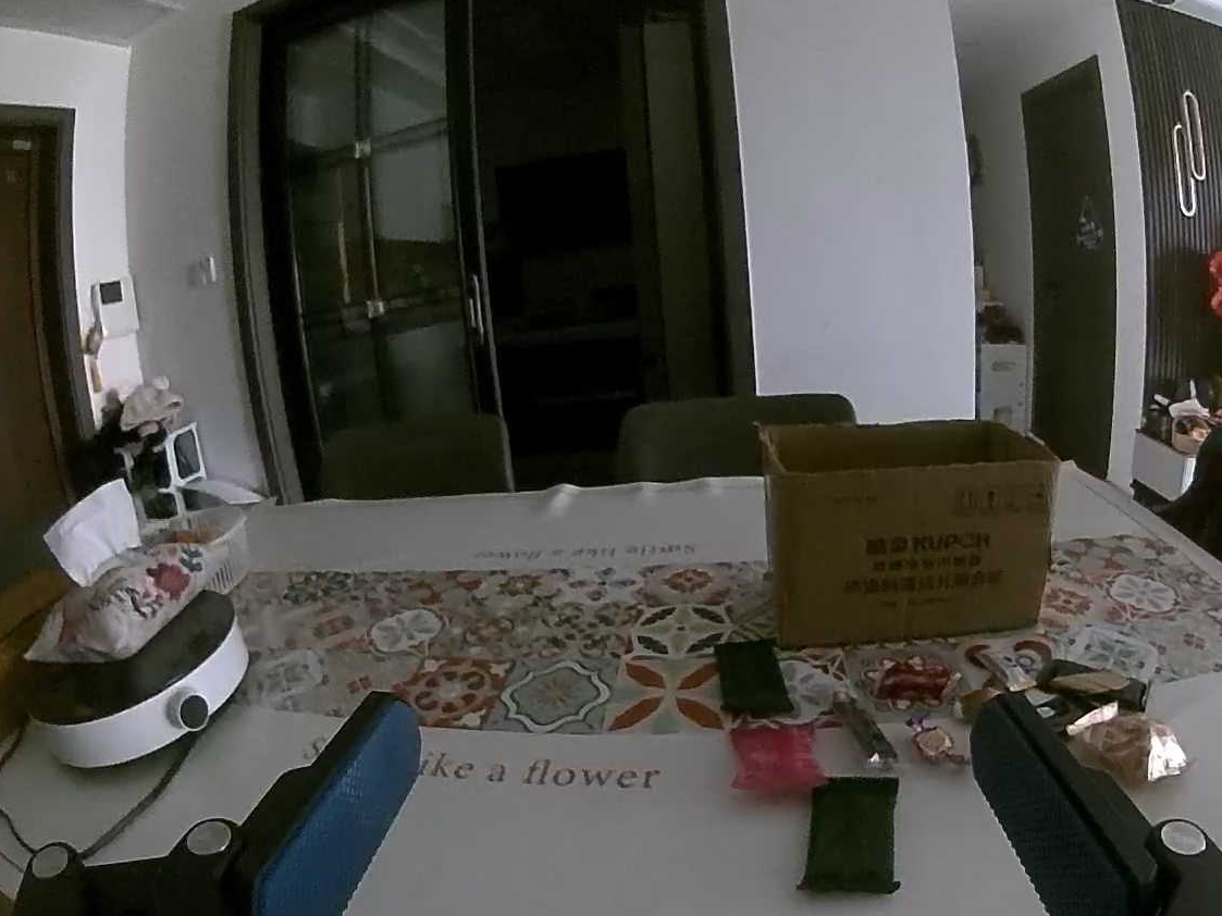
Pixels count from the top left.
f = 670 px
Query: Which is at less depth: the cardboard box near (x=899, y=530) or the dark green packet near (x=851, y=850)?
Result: Going with the dark green packet.
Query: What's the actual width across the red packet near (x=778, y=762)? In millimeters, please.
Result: Probably around 46 millimeters.
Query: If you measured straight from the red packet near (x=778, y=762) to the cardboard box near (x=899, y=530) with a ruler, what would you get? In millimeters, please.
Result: I get 203 millimeters.
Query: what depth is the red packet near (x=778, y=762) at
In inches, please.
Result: It's about 14.8 inches away.
